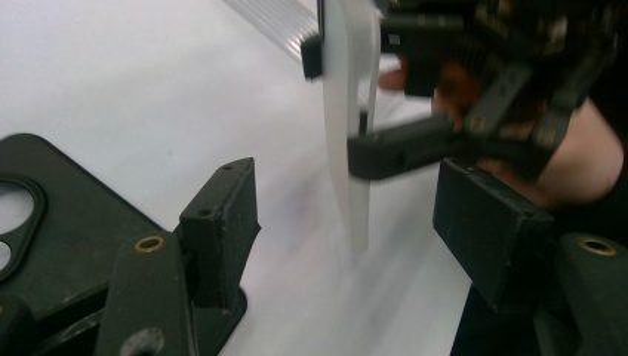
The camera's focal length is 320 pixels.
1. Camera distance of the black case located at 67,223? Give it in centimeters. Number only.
16.7
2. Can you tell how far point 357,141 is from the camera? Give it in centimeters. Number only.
12.1
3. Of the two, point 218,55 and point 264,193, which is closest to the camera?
point 264,193
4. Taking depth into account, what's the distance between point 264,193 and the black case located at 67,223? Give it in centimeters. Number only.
11.8
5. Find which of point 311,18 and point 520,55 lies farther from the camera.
point 311,18
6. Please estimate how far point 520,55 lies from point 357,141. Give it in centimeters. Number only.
8.8
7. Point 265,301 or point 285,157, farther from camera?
point 285,157
